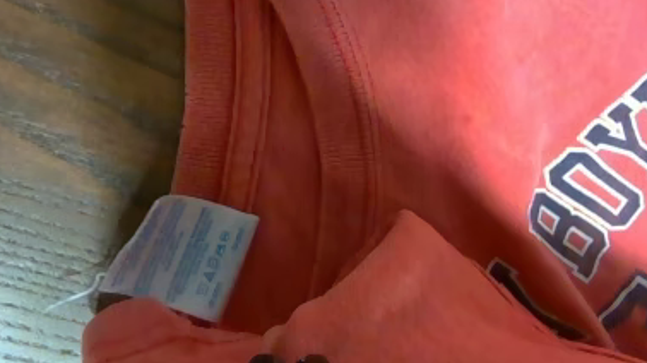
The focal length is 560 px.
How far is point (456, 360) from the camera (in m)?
0.15
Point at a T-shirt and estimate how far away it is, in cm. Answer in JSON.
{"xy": [509, 117], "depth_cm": 18.4}
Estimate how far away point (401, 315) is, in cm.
15.3
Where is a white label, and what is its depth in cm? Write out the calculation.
Position in the image: (177, 262)
Edge pixels: (133, 239), (237, 272)
Span in the image = sqrt((237 - 133)^2 + (272 - 239)^2) = 109 px
Real span: about 3.0 cm
Distance = focal length * real span / span in the image = 560 * 3.0 / 109 = 15.4 cm
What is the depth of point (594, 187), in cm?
20.1
